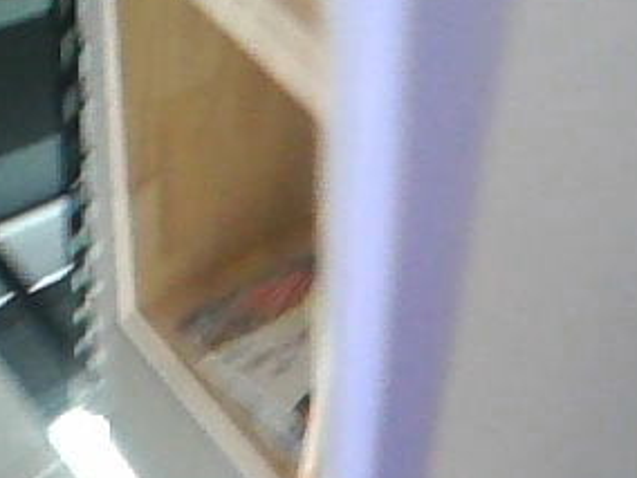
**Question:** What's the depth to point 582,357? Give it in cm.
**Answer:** Approx. 46.1 centimetres

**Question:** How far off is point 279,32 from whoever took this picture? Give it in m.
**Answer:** Approx. 0.746 metres

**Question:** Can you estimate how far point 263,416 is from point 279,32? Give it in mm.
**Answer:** Approx. 465 millimetres

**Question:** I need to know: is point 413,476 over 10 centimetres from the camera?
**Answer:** No

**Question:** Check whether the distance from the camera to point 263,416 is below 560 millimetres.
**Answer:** No

